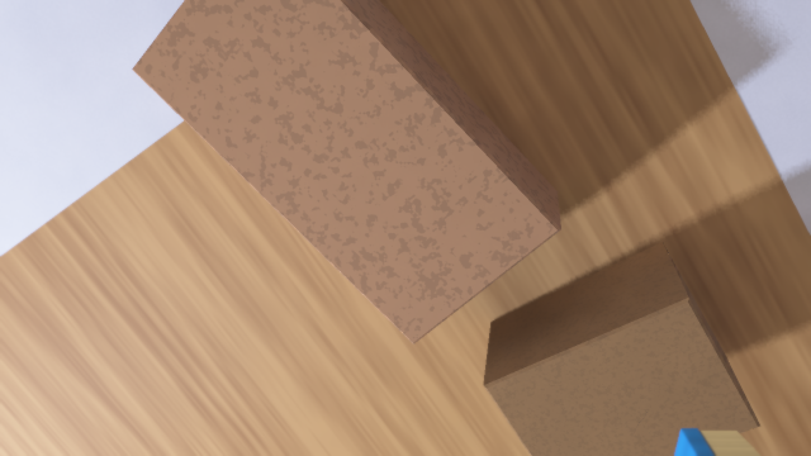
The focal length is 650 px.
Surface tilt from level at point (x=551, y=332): 90°
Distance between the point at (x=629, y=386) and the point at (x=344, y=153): 4.2 inches
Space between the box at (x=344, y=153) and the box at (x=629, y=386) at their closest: 0.9 inches
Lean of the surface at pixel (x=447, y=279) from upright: 90°
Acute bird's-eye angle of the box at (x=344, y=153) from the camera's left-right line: 45°
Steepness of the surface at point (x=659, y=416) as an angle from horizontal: 0°
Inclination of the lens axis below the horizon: 66°
